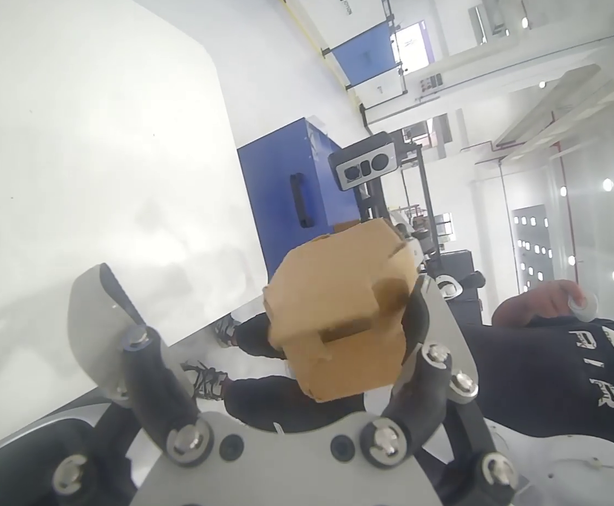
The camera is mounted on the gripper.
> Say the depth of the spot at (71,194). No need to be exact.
The camera is separated from the spot at (71,194) by 12in.
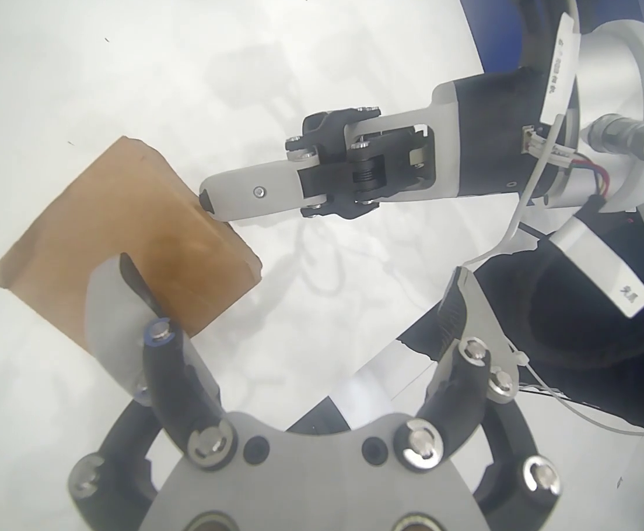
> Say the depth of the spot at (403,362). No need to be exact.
The camera is separated from the spot at (403,362) by 48in.
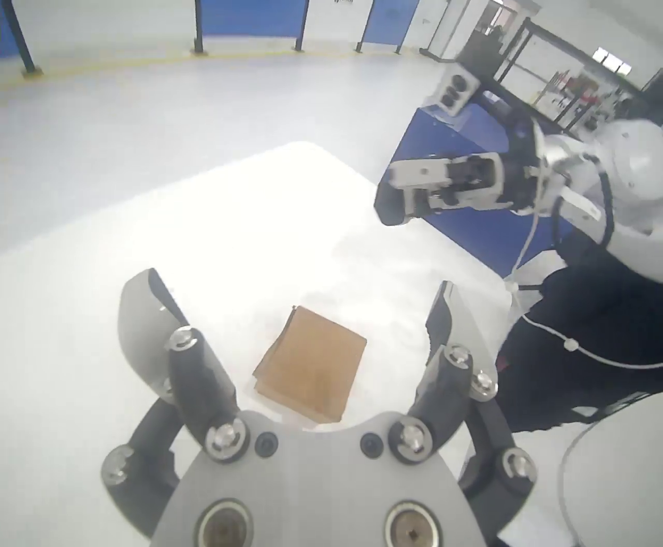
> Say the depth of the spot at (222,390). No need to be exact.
The camera is separated from the spot at (222,390) by 3in.
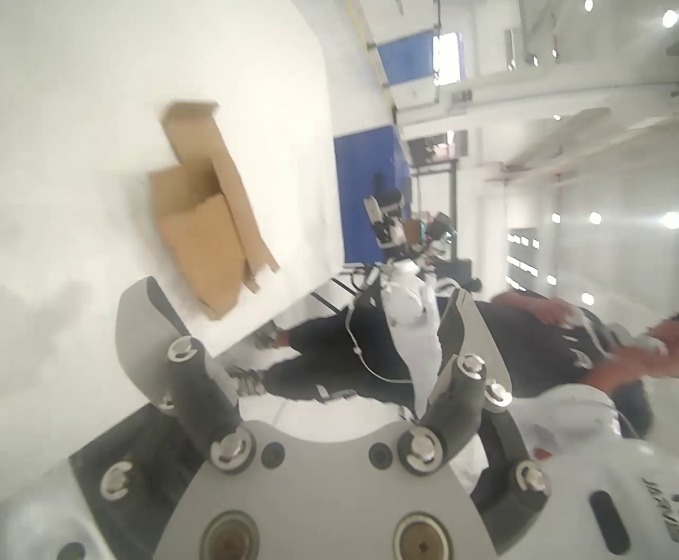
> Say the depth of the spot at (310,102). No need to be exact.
The camera is separated from the spot at (310,102) by 22in.
